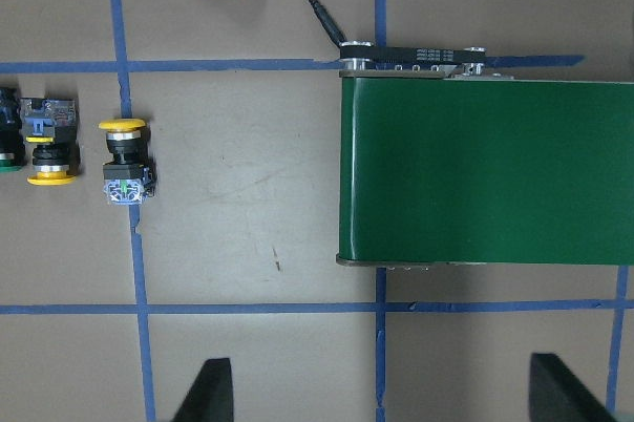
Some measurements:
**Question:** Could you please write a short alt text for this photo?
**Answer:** A top-down view of a conveyor-like device and several push buttons on a surface marked with blue tape.

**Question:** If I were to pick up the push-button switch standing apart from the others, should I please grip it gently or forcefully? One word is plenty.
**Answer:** Gently

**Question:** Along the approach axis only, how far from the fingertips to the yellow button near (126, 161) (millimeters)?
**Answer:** 285 millimeters

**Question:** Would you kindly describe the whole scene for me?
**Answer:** The view looks down on a pale surface divided into a grid by strips of blue tape. A green, belt-like unit with a metal edge and a black strap along its top side sits on the right, and a few push-button switches lie on the left. Two dark, blurry shapes, likely the gripper's fingers, show at the bottom edge.

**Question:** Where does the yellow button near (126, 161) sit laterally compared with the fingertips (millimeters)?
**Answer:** 206 millimeters left

